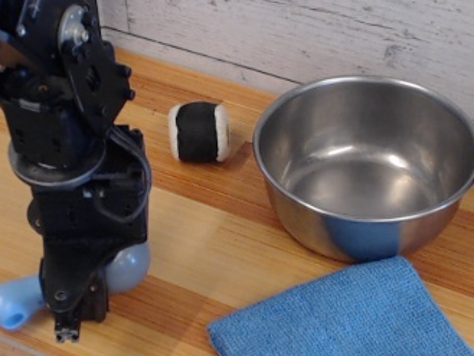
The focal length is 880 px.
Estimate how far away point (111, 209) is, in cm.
37.6
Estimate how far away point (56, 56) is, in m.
0.303
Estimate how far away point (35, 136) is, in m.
0.344
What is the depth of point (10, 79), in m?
0.338
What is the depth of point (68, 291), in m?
0.373
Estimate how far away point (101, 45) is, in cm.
32.5
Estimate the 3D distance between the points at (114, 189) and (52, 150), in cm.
3.2
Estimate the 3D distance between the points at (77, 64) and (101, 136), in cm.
4.6
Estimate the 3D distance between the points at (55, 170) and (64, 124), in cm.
2.7
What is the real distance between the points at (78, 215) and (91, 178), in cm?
2.6
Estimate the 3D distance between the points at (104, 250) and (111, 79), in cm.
8.1
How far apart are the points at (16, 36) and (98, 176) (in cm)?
9.1
